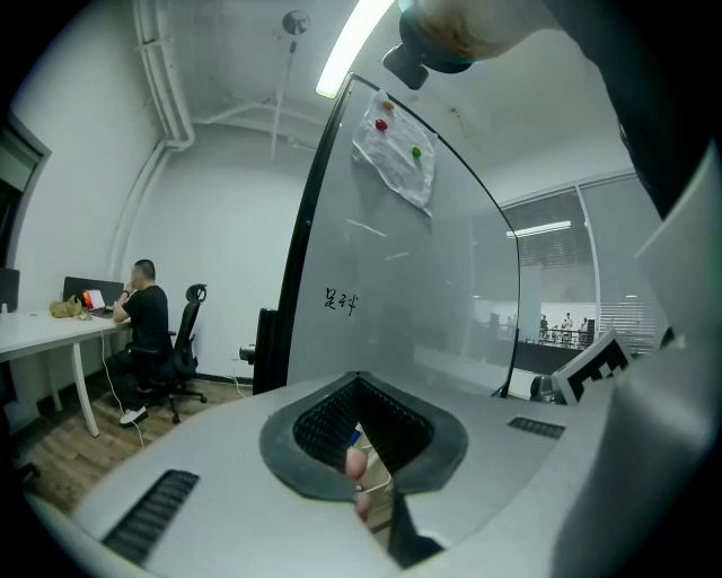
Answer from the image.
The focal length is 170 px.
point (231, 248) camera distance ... 1.658 m
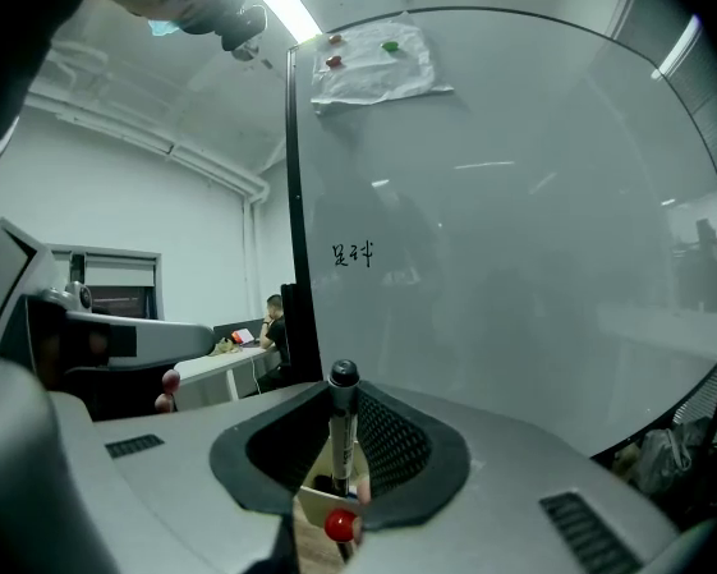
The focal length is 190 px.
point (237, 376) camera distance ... 1.981 m
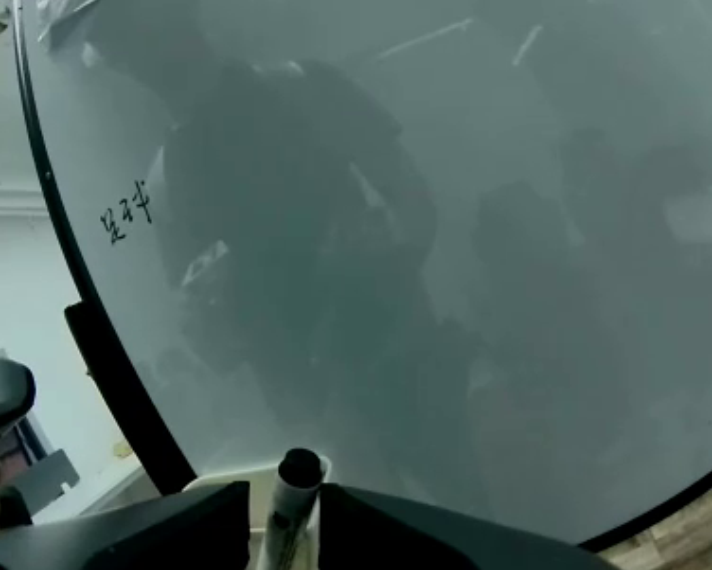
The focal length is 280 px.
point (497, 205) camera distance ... 0.130 m
